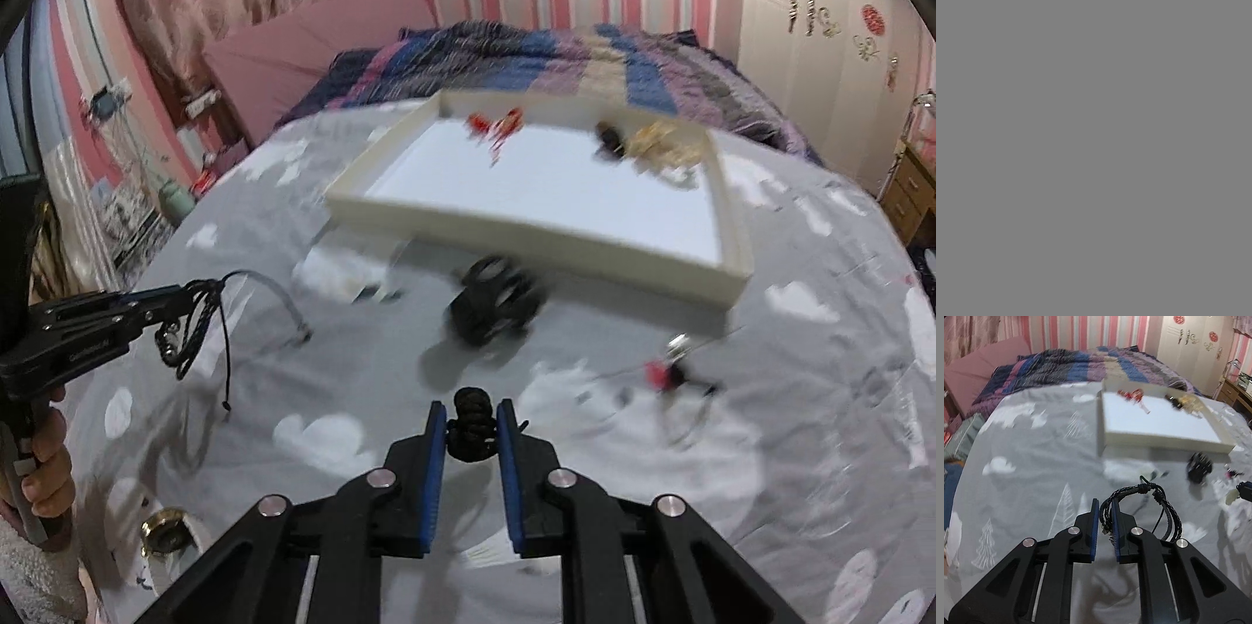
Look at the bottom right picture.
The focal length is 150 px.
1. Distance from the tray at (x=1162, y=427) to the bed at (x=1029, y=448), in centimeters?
27.8 cm.
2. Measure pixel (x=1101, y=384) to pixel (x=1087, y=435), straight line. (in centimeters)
24.5 cm.
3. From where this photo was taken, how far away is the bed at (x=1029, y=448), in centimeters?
24.7 cm.
